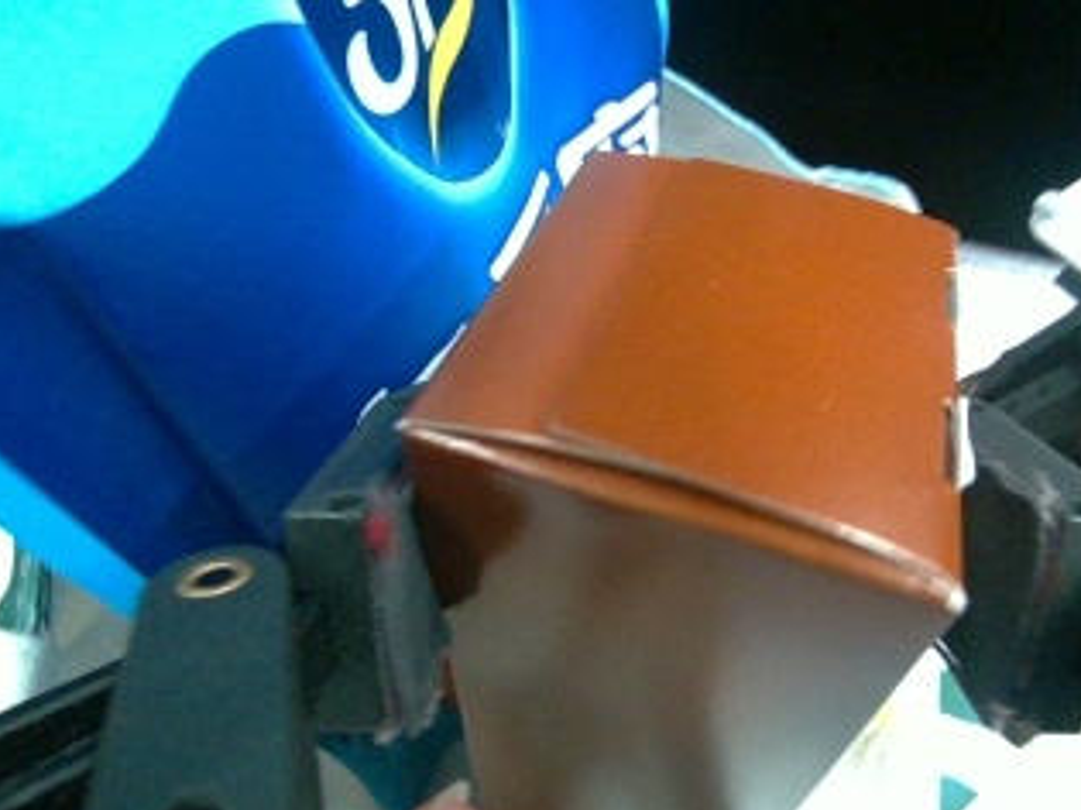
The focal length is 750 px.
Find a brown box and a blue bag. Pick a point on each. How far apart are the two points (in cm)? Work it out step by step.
Brown box: pixel (705, 427), depth ~ 7.2 cm
Blue bag: pixel (138, 259), depth ~ 7.1 cm
Difference across the image ~ 5.7 cm
Depth difference = 7.2 - 7.1 = 0.1 cm
Distance = sqrt(difference across the image**2 + depth difference**2) = sqrt(5.7**2 + 0.1**2) = 5.7 cm
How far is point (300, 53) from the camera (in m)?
0.084
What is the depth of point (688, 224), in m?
0.093
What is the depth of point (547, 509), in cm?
7.2
